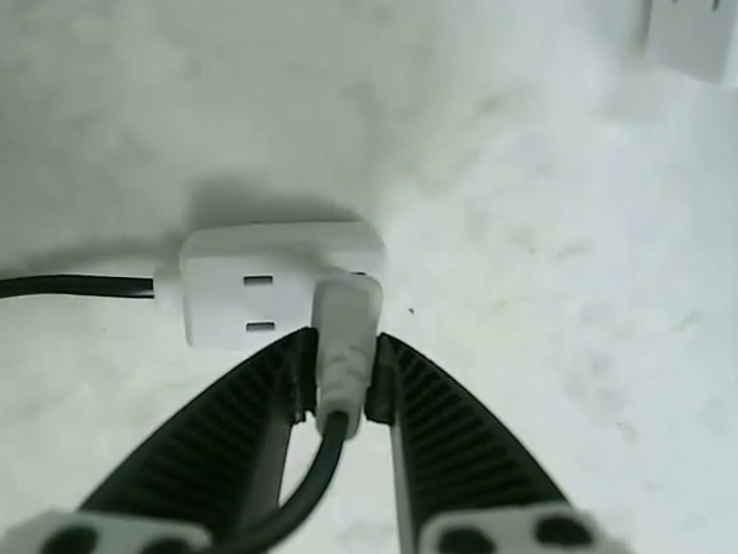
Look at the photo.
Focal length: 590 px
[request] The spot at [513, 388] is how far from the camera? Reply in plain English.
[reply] In this image, the depth of the spot at [513, 388] is roughly 0.176 meters.
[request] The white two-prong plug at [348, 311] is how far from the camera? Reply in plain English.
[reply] In this image, the depth of the white two-prong plug at [348, 311] is roughly 0.121 meters.
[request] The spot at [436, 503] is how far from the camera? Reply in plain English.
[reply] In this image, the depth of the spot at [436, 503] is roughly 0.086 meters.
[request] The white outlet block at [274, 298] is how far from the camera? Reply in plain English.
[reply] In this image, the depth of the white outlet block at [274, 298] is roughly 0.143 meters.
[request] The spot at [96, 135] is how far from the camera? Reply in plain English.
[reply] In this image, the depth of the spot at [96, 135] is roughly 0.141 meters.
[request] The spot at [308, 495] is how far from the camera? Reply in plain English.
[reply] In this image, the depth of the spot at [308, 495] is roughly 0.092 meters.
